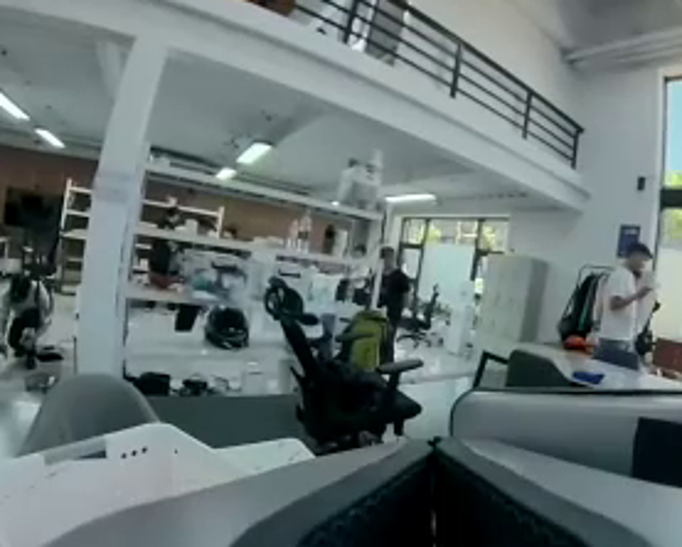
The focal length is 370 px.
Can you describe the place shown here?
It looks like a bright, open workspace with white walls, desks, office chairs and shelves full of equipment. A few people are around the room, and an upper level with a dark railing runs overhead. Tall windows let in daylight on the right.
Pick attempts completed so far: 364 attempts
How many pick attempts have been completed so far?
364 attempts
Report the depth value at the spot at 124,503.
1.5 feet.
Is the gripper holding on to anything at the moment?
No, I can't see anything being held by the gripper.
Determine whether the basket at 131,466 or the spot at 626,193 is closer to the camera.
The basket at 131,466, it seems.
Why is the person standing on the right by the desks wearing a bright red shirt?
The shirt that person is wearing is actually white, not red.
